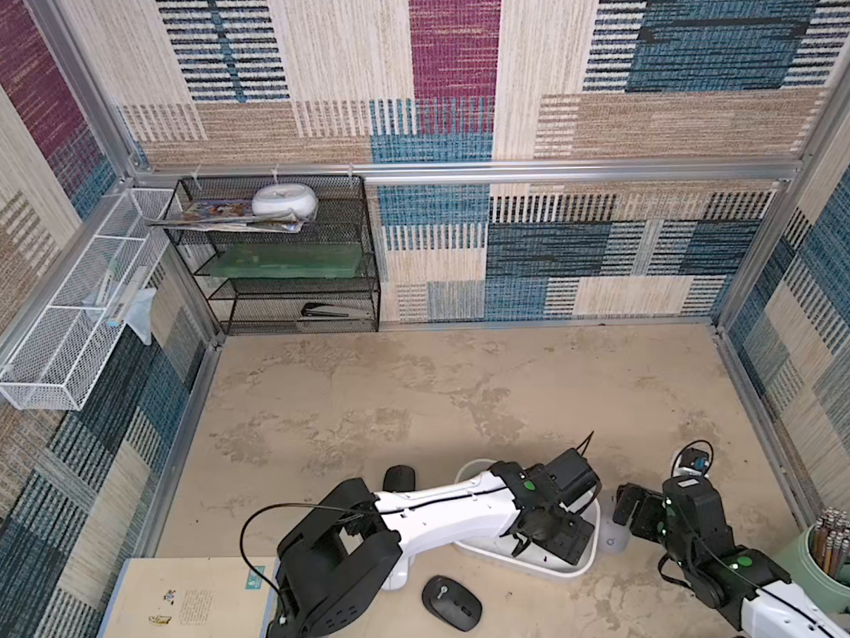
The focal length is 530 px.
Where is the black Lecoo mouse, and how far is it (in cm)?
(446, 599), 82.8 cm
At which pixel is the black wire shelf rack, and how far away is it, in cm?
(264, 256), 99.8 cm
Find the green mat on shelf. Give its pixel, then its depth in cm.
(252, 261), 99.8 cm
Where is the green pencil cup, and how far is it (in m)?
(817, 551), 0.749 m
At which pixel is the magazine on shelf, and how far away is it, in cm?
(227, 214), 93.5 cm
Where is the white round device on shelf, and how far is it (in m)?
(298, 203), 0.899 m
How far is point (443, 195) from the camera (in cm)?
101.9
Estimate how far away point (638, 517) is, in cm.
77.3
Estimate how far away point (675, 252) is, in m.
1.136
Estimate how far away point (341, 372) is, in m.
1.155
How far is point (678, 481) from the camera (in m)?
0.687
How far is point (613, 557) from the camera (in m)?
0.889
